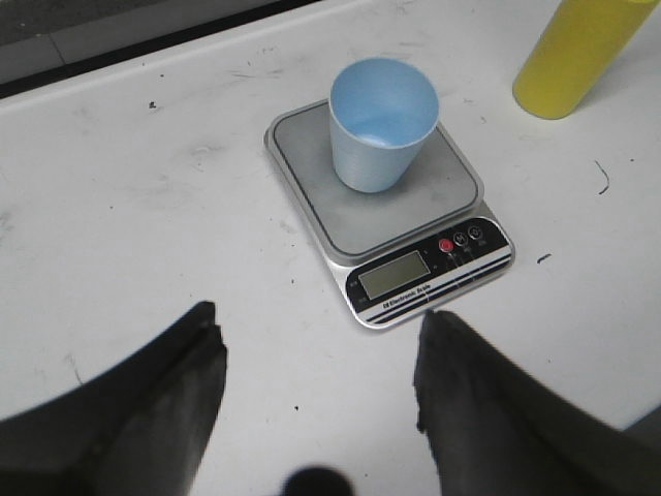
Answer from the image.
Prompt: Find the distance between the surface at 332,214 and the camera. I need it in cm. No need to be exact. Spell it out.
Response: Thirty-nine centimetres.

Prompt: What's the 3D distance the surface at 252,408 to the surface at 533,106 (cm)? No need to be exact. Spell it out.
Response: Thirty-seven centimetres.

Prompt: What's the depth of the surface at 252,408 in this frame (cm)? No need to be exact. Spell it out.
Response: Thirty-six centimetres.

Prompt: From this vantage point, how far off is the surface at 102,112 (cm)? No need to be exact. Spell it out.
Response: Forty-six centimetres.

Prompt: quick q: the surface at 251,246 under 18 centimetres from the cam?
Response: Nope.

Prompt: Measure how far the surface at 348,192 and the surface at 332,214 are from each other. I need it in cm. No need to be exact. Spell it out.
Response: Two centimetres.

